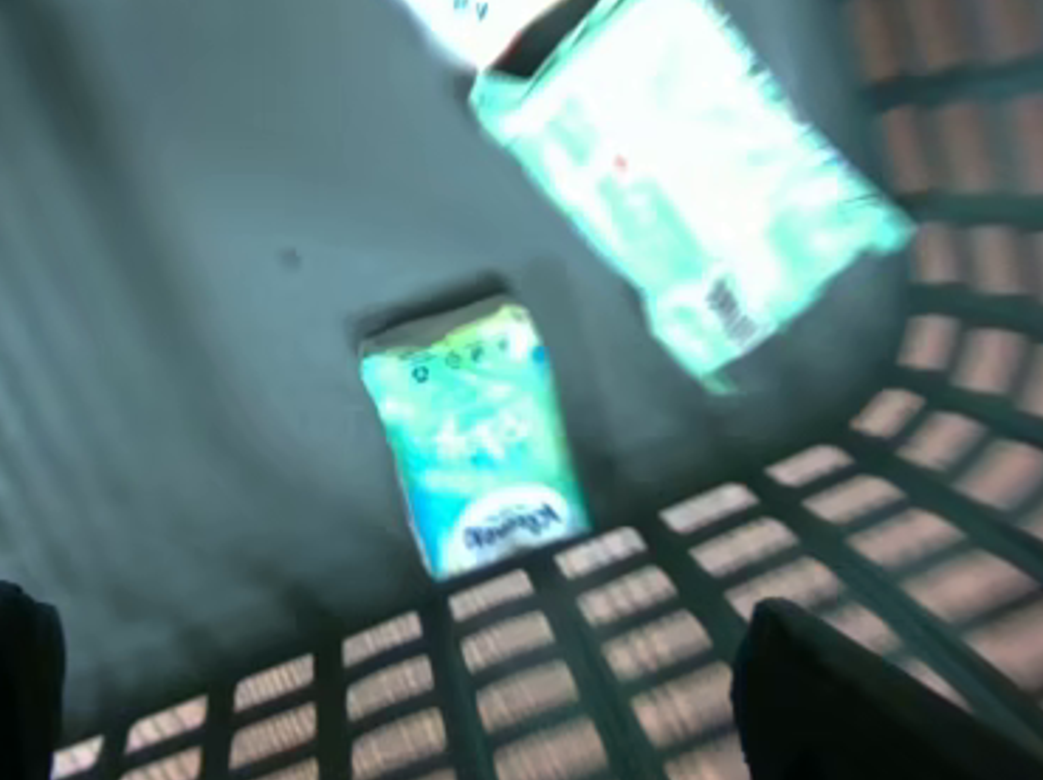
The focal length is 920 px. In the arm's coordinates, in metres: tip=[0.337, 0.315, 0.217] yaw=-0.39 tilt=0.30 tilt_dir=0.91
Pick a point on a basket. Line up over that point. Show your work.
Basket: at (1021, 525)
Going straight down, the gripper lands at: (336, 315)
Gap right in the picture ≈ 0.164 m
Gap up in the picture ≈ -0.036 m
Picture right, in the arm's axes = (cos(yaw), sin(yaw)) = (cos(-0.39), sin(-0.39)) = (0.925, -0.380)
Picture up, in the arm's axes = (-sin(yaw), cos(yaw)) = (0.380, 0.925)
Move = gap right × picture right + gap up × picture up = 0.164 × (0.925, -0.380) + (-0.036) × (0.380, 0.925) = (0.138, -0.096) m
New position = tip + move = (0.337, 0.315) + (0.138, -0.096) = (0.475, 0.219) m
Distance to move = √(0.138² + (-0.096)²) = 0.168 m
Lined up to begin with (within 0.02 m)? 0.168 ≥ 0.02, so no
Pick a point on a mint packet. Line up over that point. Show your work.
Mint packet: at (703, 184)
Going straight down, the gripper lands at: (336, 315)
Gap right in the picture ≈ 0.105 m
Gap up in the picture ≈ 0.043 m
Picture right, in the arm's axes = (cos(yaw), sin(yaw)) = (cos(-0.39), sin(-0.39)) = (0.925, -0.380)
Picture up, in the arm's axes = (-sin(yaw), cos(yaw)) = (0.380, 0.925)
Move = gap right × picture right + gap up × picture up = 0.105 × (0.925, -0.380) + 0.043 × (0.380, 0.925) = (0.113, 0.000) m
New position = tip + move = (0.337, 0.315) + (0.113, 0.000) = (0.450, 0.315) m
Distance to move = √(0.113² + 0.000²) = 0.113 m
Lined up to begin with (within 0.02 m)? 0.113 ≥ 0.02, so no
